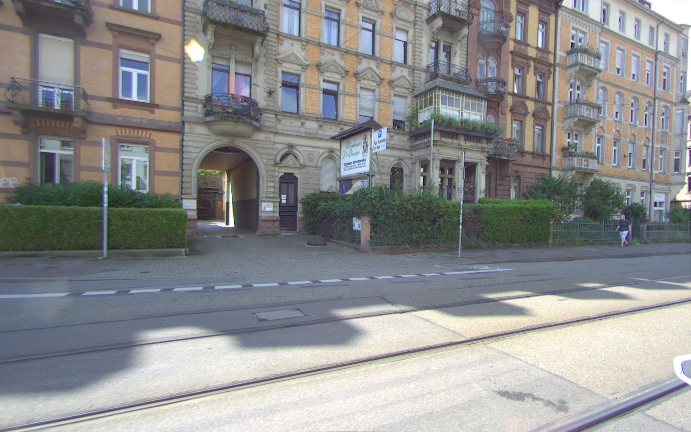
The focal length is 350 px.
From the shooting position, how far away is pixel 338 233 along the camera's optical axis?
14.7m

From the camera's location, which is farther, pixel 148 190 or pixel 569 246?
pixel 569 246

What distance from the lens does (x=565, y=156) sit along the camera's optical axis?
27182mm

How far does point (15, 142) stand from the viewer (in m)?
13.0

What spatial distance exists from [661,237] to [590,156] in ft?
24.7

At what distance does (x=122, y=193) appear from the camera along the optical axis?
1327 centimetres

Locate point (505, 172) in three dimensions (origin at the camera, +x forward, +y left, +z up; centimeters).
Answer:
(2386, -1062, 294)

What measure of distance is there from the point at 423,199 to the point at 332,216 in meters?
4.05

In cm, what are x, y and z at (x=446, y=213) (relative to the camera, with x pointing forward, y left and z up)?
(1452, -404, 20)

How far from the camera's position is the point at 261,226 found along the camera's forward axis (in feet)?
55.7

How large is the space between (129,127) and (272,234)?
7.27m

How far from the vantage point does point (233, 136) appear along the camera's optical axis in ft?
53.6

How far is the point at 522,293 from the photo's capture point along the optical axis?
691 centimetres

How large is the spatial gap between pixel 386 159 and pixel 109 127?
13274 millimetres

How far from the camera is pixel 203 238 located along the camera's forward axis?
14396mm

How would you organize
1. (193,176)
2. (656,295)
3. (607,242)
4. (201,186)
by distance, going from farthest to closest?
(201,186) → (607,242) → (193,176) → (656,295)

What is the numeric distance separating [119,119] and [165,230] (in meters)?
7.06

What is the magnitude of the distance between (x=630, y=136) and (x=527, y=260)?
29.1 metres

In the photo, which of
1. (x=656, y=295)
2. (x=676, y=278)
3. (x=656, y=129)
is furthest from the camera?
(x=656, y=129)

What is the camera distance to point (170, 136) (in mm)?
15285

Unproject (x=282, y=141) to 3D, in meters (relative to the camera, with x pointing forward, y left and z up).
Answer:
(17.53, 3.24, 3.66)

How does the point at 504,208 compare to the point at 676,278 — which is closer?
the point at 676,278

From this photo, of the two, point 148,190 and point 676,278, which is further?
point 148,190
